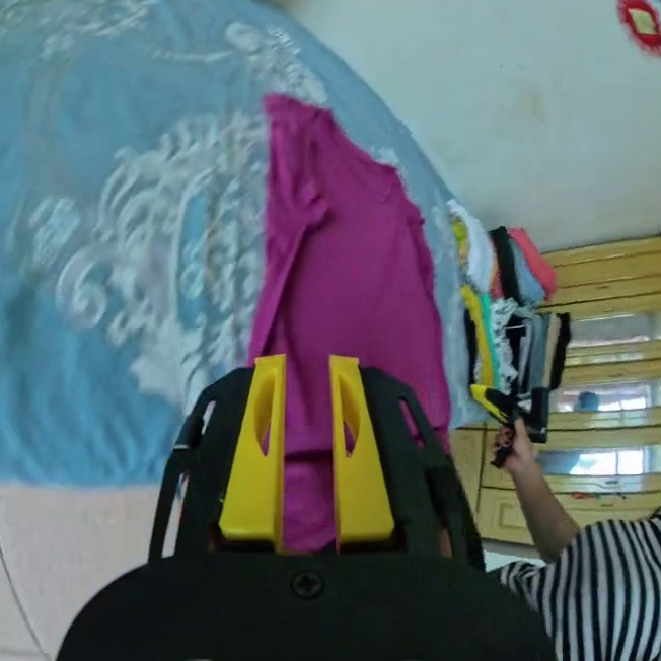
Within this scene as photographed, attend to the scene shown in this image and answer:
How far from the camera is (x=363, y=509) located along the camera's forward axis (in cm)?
6.2

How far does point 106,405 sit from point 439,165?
4.817ft

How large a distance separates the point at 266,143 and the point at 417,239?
460mm

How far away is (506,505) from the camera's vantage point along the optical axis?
151.3 centimetres

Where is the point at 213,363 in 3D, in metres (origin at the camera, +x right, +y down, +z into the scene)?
(-0.114, 0.030, 0.261)

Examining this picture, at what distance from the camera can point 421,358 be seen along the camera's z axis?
2.049ft

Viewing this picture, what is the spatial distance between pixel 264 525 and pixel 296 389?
0.268 metres

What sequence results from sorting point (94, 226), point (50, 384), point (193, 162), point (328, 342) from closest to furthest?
point (50, 384), point (94, 226), point (193, 162), point (328, 342)

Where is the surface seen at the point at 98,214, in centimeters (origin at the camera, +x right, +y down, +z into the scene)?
(-20.4, -11.4, 19.6)

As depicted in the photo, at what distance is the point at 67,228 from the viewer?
172mm

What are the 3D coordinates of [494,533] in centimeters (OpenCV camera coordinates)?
(120.8, 137.4, 149.8)

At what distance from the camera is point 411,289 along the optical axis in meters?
0.644

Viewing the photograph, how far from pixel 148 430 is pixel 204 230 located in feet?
0.678

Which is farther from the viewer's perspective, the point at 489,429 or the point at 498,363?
the point at 489,429

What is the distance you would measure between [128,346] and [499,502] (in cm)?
222.6

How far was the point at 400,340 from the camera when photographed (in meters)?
0.565

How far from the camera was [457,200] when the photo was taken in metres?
1.394

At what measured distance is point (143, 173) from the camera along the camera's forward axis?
234mm

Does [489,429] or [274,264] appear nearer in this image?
[274,264]

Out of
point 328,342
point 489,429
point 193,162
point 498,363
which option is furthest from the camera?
point 489,429

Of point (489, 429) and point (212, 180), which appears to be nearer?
point (212, 180)

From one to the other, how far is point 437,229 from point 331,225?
0.672m

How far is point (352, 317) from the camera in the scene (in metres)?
0.453
